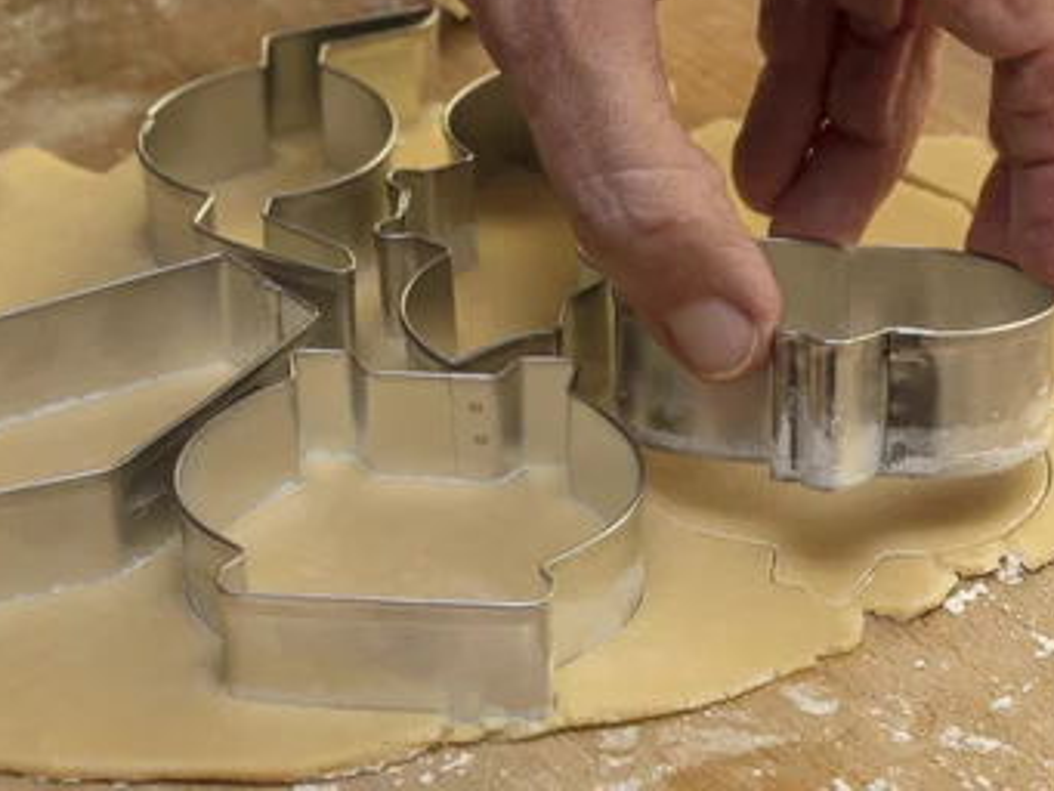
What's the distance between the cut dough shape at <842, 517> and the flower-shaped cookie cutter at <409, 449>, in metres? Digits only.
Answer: 0.060
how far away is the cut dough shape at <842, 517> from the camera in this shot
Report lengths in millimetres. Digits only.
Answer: 522
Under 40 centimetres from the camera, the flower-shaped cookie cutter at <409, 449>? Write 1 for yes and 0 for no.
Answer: 0
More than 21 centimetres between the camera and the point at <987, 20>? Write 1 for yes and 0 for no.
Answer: 1
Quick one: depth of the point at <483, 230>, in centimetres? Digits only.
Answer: 57.4
